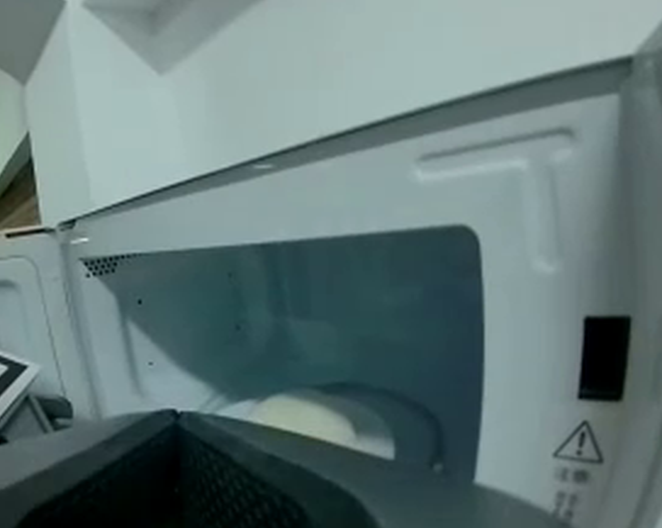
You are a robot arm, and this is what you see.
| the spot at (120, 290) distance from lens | 28.6 centimetres. |
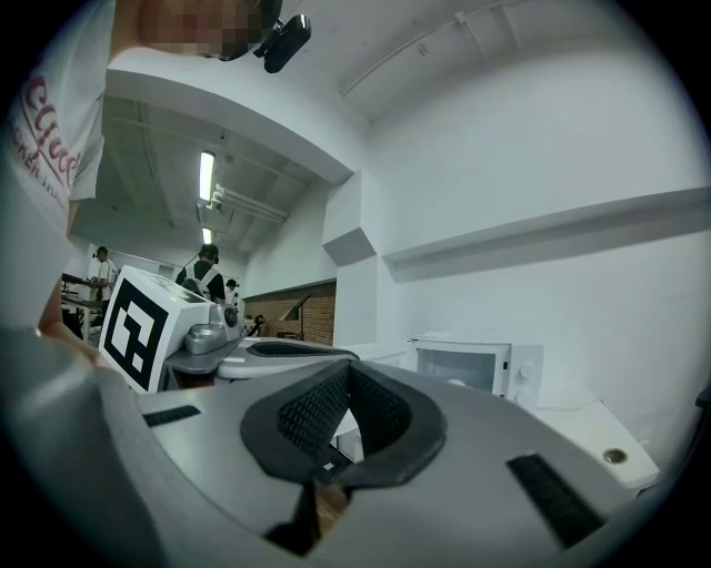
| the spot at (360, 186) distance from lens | 106.7 centimetres. |
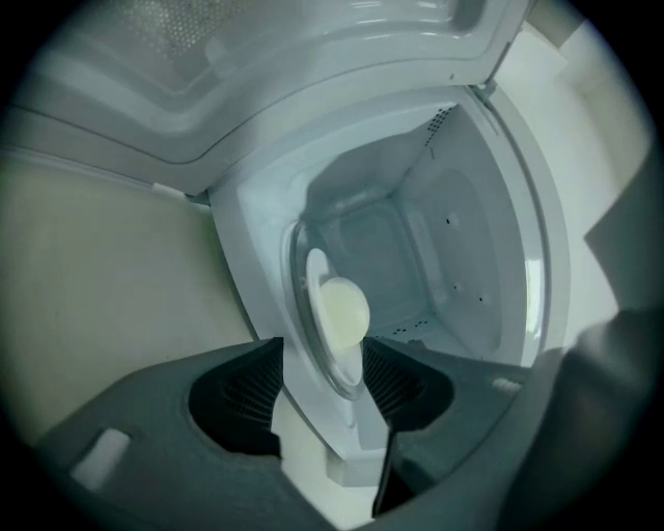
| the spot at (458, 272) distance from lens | 19.9 centimetres. |
